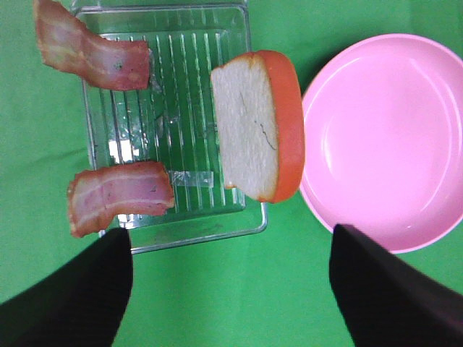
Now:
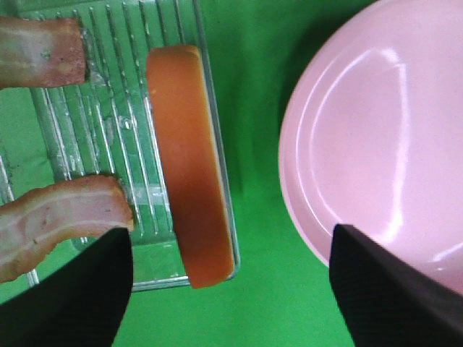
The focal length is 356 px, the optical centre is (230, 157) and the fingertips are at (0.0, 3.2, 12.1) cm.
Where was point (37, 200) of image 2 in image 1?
[107, 175]
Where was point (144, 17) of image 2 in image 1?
[196, 45]
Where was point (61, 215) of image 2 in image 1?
[118, 192]
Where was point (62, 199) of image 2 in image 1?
[119, 179]
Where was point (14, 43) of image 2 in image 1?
[98, 55]
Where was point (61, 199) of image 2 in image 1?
[118, 179]
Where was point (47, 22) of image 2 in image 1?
[123, 42]
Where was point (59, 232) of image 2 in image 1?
[116, 206]
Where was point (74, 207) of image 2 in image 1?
[126, 187]
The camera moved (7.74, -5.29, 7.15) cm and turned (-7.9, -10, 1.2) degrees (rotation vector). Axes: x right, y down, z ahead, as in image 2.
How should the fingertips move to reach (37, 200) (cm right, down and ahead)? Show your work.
In image 1: (107, 175)
Lens distortion: small
Corrected for the turn = (107, 175) rotated by (7.9, 10, -1.2) degrees = (173, 128)
Shift in x = 173 - 37 = 136 px
Pixels from centre = 173 - 230 = -57 px
Depth = (focal length × move right - pixels from centre × move ahead) / shift = (356 × 7.74 - (-57) × 7.15) / 136 = (2755.44 - (-407.55)) / 136 = 3162.99 / 136 = 23.3 cm
Right of the camera = (x - centre x) × depth / focal length = (37 - 230) × 23.3 / 356 = -12.6 cm
Down from the camera = (y - centre y) × depth / focal length = (200 - 157) × 23.3 / 356 = 2.8 cm
Offset = (right, down, depth) - fingertips = (-12.6, 2.8, 23.3) - (0.0, 3.2, 12.1) = (-12.6, -0.4, 11.2) cm
Between the fingers? no
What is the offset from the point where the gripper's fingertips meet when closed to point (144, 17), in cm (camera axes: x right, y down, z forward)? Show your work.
In image 1: (196, 45)
Lens distortion: small
Corrected for the turn = (196, 45) rotated by (7.9, 10, -1.2) degrees = (255, -11)
Shift in x = 255 - 144 = 111 px
Pixels from centre = 255 - 230 = 25 px
Depth = (focal length × move right - pixels from centre × move ahead) / shift = (356 × 7.74 - 25 × 7.15) / 111 = (2755.44 - 178.75) / 111 = 2576.69 / 111 = 23.2 cm
Right of the camera = (x - centre x) × depth / focal length = (144 - 230) × 23.2 / 356 = -5.6 cm
Down from the camera = (y - centre y) × depth / focal length = (17 - 157) × 23.2 / 356 = -9.1 cm
Offset = (right, down, depth) - fingertips = (-5.6, -9.1, 23.2) - (0.0, 3.2, 12.1) = (-5.6, -12.3, 11.1) cm
Between the fingers? no
